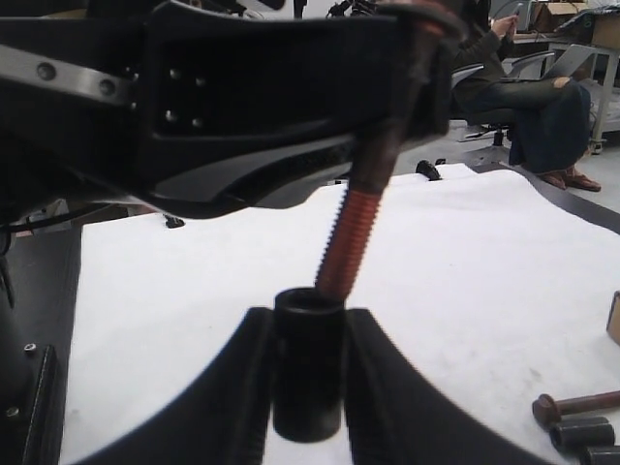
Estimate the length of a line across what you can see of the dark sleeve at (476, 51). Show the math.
Real span ≈ 12.2 cm
Edge pixels: (472, 40), (481, 63)
Span in the image = √((481 - 472)² + (63 - 40)²) = 25 px
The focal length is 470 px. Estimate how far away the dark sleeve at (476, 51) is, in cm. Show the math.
Depth = focal length · real span / span in the image = 470 · 12.2 / 25 = 229.4 cm
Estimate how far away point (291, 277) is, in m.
0.503
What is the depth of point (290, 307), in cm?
10.5
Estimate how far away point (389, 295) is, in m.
0.465
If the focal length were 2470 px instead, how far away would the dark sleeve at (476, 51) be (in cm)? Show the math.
Depth = focal length · real span / span in the image = 2470 · 12.2 / 25 = 1205.4 cm
